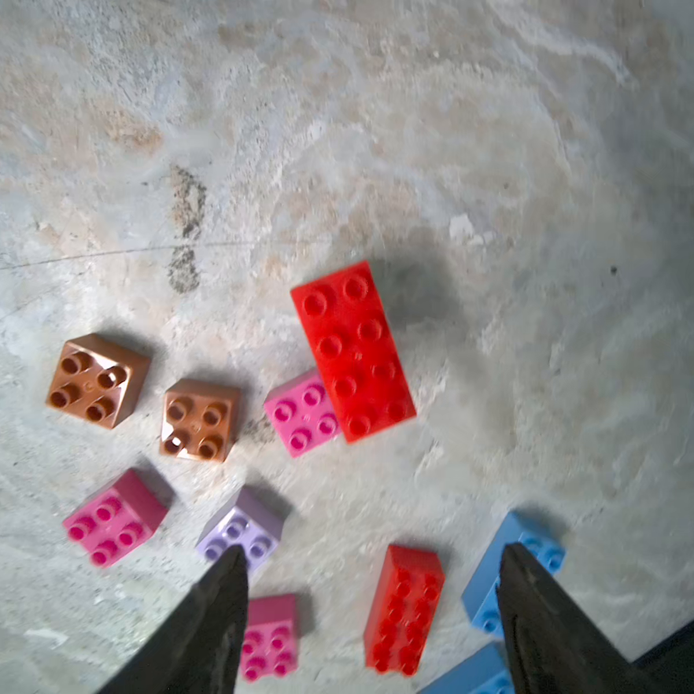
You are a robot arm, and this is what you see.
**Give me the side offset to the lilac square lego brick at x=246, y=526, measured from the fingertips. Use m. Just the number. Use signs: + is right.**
-0.064

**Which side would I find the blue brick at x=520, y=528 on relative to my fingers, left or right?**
right

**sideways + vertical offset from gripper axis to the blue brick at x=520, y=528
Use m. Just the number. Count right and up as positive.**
(0.087, -0.103)

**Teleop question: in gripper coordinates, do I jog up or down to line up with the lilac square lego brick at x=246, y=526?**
down

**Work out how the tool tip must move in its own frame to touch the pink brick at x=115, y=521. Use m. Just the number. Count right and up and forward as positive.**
(-0.127, -0.074, 0.072)

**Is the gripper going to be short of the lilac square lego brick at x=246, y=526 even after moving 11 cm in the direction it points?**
No.

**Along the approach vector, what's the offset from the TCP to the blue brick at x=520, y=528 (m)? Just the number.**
0.095

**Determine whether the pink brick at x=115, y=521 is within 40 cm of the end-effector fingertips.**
Yes.

